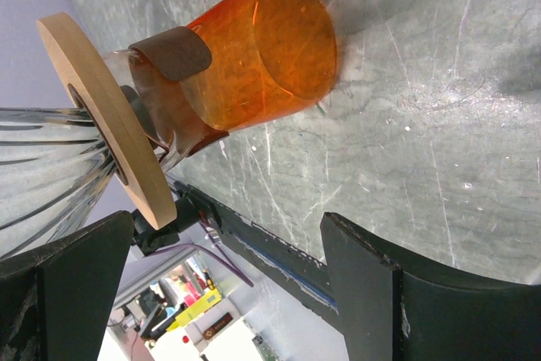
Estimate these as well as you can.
> What advance is still needed to bring the fingertips level with the orange carafe seen at 265,33? Answer in mm. Return JSON.
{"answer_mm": 92}
> Where does the orange carafe seen at 265,33 sit, left or right, with respect to the gripper? Return JSON.
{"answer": "right"}
